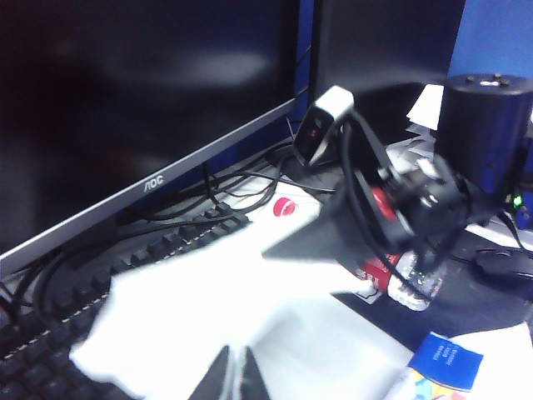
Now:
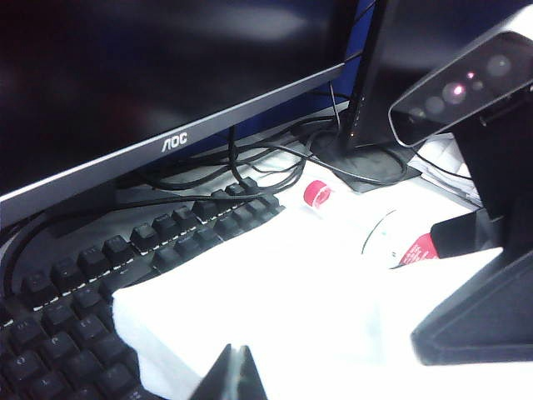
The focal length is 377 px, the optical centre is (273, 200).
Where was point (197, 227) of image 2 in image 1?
[183, 247]
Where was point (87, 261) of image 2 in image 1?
[98, 281]
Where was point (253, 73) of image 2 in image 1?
[210, 122]
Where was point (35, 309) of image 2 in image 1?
[63, 321]
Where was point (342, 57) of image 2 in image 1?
[293, 92]
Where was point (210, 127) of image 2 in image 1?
[180, 168]
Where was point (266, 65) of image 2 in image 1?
[221, 114]
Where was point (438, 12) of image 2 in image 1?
[365, 47]
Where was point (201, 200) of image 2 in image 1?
[184, 225]
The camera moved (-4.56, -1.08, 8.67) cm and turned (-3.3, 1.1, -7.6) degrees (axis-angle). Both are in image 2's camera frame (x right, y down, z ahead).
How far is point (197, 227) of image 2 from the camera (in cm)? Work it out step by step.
Match in image 1: (183, 247)
Lens distortion: small
Corrected for the turn = (183, 247) rotated by (3.3, -1.1, 7.6) degrees = (172, 213)
Shift in x = 172 - 197 = -25 px
Pixels from centre = 172 - 273 = -101 px
Depth = (focal length * move right - pixels from centre * move ahead) / shift = (377 * (-4.56) - (-101) * 8.67) / (-25) = (-1719.12 - (-875.67)) / (-25) = -843.45 / (-25) = 33.7 cm
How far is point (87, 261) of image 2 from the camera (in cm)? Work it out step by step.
Match in image 1: (98, 281)
Lens distortion: small
Corrected for the turn = (98, 281) rotated by (3.3, -1.1, 7.6) degrees = (83, 235)
Shift in y = 235 - 261 = -26 px
Pixels from centre = 235 - 200 = 35 px
Depth = (focal length * move down - pixels from centre * move ahead) / shift = (377 * (-1.08) - 35 * 8.67) / (-26) = (-407.16 - 303.45) / (-26) = -710.61 / (-26) = 27.3 cm
